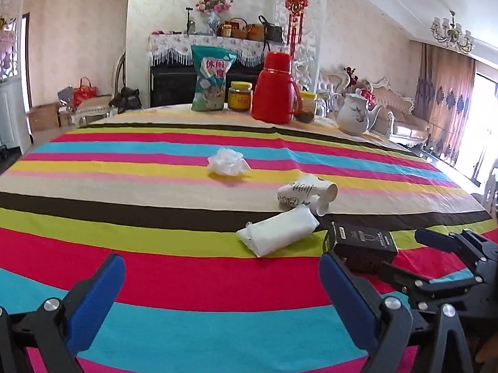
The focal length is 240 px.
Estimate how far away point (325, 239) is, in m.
0.26
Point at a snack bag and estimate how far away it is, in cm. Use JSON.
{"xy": [210, 78], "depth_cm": 71.0}
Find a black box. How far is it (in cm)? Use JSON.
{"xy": [362, 242], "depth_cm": 21.5}
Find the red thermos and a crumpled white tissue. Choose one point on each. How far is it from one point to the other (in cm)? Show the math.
Red thermos: pixel (275, 88), depth ~ 66.6 cm
Crumpled white tissue: pixel (227, 162), depth ~ 38.1 cm
Offset across the image ~ 31.0 cm
Depth offset = 66.6 - 38.1 = 28.5 cm
Straight-line distance = sqrt(offset across the image**2 + depth offset**2) = sqrt(31.0**2 + 28.5**2) = 42.1 cm
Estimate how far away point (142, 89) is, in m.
2.30
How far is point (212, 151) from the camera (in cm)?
48.3
